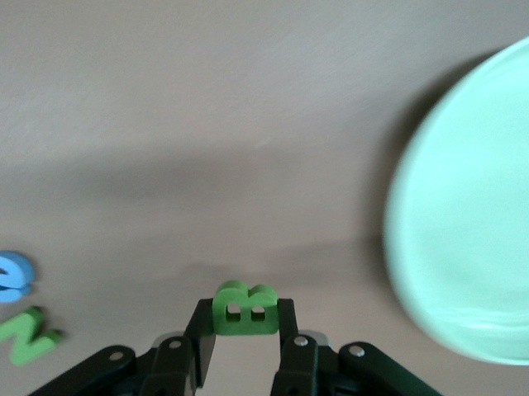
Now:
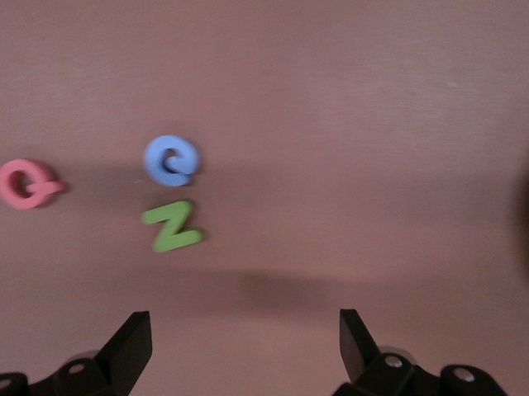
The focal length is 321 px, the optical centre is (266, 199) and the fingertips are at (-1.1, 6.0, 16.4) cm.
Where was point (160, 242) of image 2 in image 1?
[17, 356]
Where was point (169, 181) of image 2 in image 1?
[2, 298]
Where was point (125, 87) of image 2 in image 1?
out of view
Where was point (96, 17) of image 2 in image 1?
out of view
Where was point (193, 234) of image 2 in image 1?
[48, 342]
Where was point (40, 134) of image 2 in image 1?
out of view
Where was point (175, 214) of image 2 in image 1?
[22, 327]
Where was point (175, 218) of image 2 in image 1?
[23, 330]
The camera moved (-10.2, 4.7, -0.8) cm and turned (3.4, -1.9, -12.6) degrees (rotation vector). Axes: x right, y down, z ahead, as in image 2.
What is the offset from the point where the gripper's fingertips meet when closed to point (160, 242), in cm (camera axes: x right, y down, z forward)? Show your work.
Same point in image 1: (17, 356)
Lens distortion: small
Without the rotation = (17, 356) rotated by (-3.4, 1.9, 12.6) degrees = (-2, 318)
Parallax in x = -2 − 160 = -162 px
Pixels from centre = -2 − 266 = -268 px
Depth = (focal length × move right − pixels from centre × move ahead) / parallax = (321 × (-10.2) − (-268) × (-0.8)) / (-162) = (-3274.2 − 214.4) / (-162) = -3488.6 / (-162) = 21.5 cm
Right of the camera = (x − centre x) × depth / focal length = (160 − 266) × 21.5 / 321 = -7.1 cm
Down from the camera = (y − centre y) × depth / focal length = (242 − 199) × 21.5 / 321 = 2.9 cm
Offset = (right, down, depth) − fingertips = (-7.1, 2.9, 21.5) − (-1.1, 6.0, 16.4) = (-6.0, -3.1, 5.1) cm
Is that point where the fingertips would close? no
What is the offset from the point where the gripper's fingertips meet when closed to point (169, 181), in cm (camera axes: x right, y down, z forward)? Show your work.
Same point in image 1: (2, 298)
Lens distortion: small
Without the rotation = (2, 298) rotated by (-3.4, 1.9, 12.6) degrees = (-1, 257)
Parallax in x = -1 − 169 = -170 px
Pixels from centre = -1 − 266 = -267 px
Depth = (focal length × move right − pixels from centre × move ahead) / parallax = (321 × (-10.2) − (-267) × (-0.8)) / (-170) = (-3274.2 − 213.6) / (-170) = -3487.8 / (-170) = 20.5 cm
Right of the camera = (x − centre x) × depth / focal length = (169 − 266) × 20.5 / 321 = -6.2 cm
Down from the camera = (y − centre y) × depth / focal length = (181 − 199) × 20.5 / 321 = -1.1 cm
Offset = (right, down, depth) − fingertips = (-6.2, -1.1, 20.5) − (-1.1, 6.0, 16.4) = (-5.1, -7.1, 4.1) cm
Is that point where the fingertips would close? no
